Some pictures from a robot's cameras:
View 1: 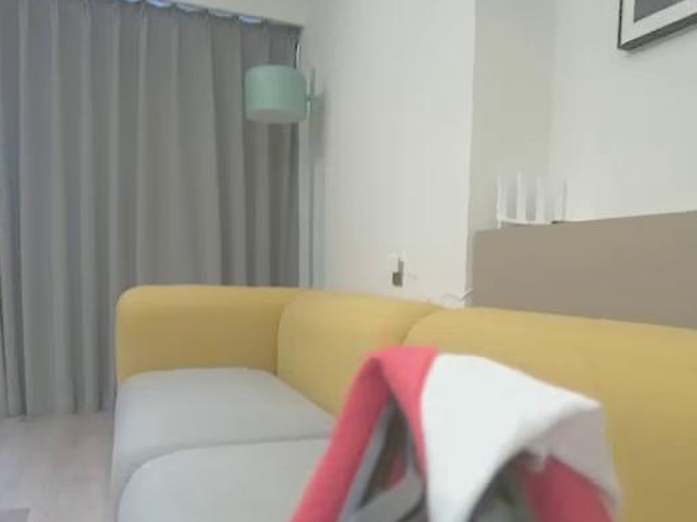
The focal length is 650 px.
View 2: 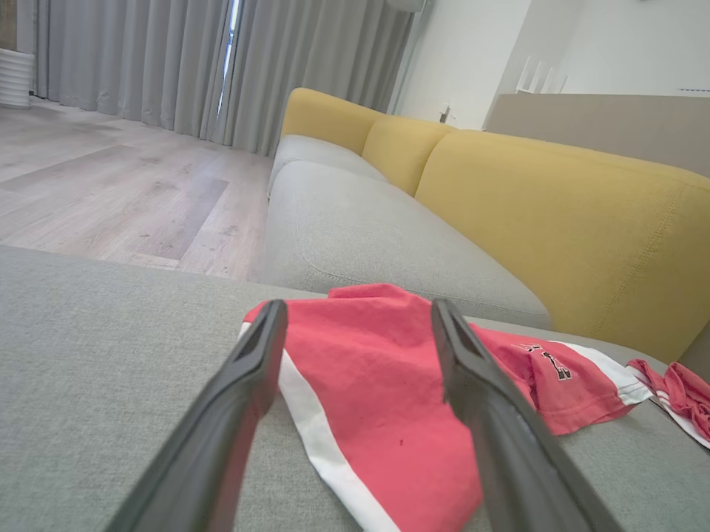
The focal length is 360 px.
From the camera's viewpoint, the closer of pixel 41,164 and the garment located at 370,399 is the garment located at 370,399.
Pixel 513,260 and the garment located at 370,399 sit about 84cm from each other.
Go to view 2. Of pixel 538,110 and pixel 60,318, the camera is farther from pixel 538,110.
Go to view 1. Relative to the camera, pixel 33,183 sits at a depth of 328cm.
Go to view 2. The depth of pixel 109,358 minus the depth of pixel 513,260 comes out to -72cm.
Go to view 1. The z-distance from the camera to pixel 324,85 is 328cm.
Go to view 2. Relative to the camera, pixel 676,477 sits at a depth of 28cm.
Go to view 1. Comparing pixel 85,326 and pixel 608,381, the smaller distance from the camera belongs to pixel 608,381.
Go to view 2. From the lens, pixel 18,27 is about 234cm away.
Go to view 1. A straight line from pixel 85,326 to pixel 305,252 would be 113cm long.
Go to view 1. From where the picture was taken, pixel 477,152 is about 192cm away.
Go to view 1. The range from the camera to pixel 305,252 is 349cm.
